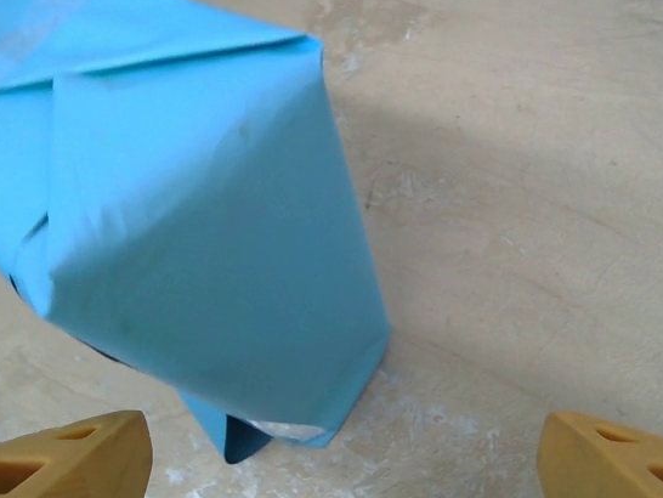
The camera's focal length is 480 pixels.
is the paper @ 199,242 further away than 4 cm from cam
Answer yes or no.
yes
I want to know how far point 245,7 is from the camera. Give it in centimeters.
approximately 37.8 cm
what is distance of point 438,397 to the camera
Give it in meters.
approximately 0.206 m
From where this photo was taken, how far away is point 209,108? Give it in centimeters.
approximately 9.8 cm
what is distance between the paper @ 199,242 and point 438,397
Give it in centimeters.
approximately 14.8 cm
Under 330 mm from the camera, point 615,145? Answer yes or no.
yes
